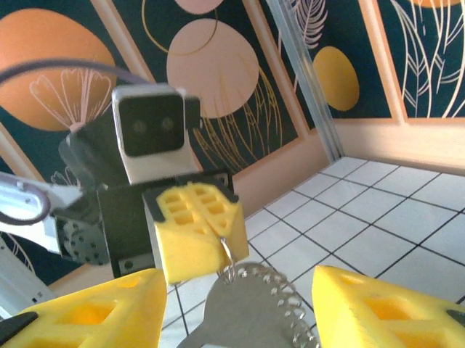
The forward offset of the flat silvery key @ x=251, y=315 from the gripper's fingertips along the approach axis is 25 millimetres.
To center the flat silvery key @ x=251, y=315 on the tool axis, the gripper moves 7 millimetres right and 48 millimetres down.
